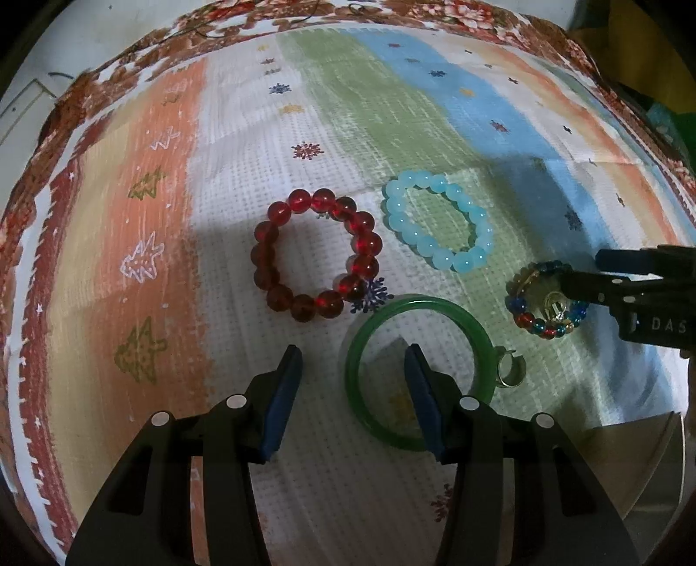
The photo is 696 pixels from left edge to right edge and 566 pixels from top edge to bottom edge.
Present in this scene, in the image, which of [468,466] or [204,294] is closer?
[468,466]

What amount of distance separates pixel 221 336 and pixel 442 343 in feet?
0.357

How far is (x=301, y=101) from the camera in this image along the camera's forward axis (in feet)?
0.650

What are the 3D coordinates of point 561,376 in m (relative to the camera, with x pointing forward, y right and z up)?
(0.118, 0.126, -0.053)

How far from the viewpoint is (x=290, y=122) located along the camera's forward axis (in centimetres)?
18.4

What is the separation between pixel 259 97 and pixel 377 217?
0.187 metres

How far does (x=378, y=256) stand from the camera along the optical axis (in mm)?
140

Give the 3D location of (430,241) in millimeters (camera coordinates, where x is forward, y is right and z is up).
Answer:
(144, 44, 26)

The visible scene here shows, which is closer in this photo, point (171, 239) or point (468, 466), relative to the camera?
point (468, 466)

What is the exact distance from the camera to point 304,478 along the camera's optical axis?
0.096m

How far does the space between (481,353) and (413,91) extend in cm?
25.2

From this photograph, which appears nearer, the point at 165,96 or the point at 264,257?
the point at 264,257

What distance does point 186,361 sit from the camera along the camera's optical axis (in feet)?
0.372

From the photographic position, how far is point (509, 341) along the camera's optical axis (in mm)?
125

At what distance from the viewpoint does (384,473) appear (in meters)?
0.099

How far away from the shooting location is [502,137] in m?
0.193

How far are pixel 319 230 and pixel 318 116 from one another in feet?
0.393
